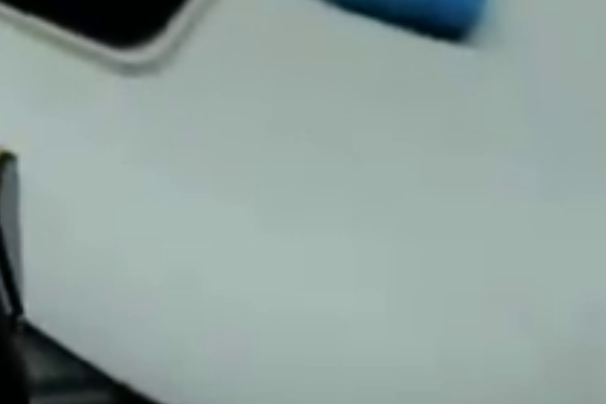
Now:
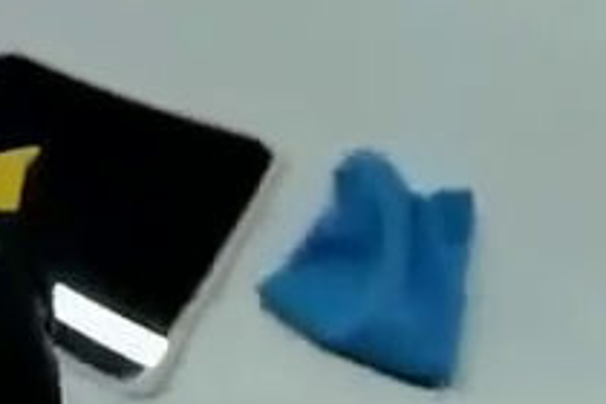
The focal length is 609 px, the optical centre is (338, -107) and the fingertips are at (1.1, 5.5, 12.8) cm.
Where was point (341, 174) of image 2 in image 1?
out of view
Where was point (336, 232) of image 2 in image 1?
out of view
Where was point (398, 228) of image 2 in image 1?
out of view
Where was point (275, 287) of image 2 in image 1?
out of view
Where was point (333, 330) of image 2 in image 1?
out of view
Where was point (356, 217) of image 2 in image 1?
out of view
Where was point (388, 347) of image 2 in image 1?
out of view
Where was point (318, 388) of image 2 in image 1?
[333, 48]
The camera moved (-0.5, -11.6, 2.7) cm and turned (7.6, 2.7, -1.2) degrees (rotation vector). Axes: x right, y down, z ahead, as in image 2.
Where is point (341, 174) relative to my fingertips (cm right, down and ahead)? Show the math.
In image 1: out of view, so can't triangulate
Estimated depth ≈ 28.2 cm
Right of the camera ≈ 0.2 cm
Down from the camera ≈ 14.1 cm
Offset = (right, down, depth) − fingertips = (0.2, 14.1, 28.2) − (1.1, 5.5, 12.8) = (-0.9, 8.6, 15.4) cm
Would the fingertips close on that exact spot? no
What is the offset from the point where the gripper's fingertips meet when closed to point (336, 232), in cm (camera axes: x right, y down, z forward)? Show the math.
In image 1: out of view, so can't triangulate
Estimated depth ≈ 25.7 cm
Right of the camera ≈ -0.1 cm
Down from the camera ≈ 16.1 cm
Offset = (right, down, depth) − fingertips = (-0.1, 16.1, 25.7) − (1.1, 5.5, 12.8) = (-1.2, 10.6, 12.9) cm
Would the fingertips close on that exact spot? no
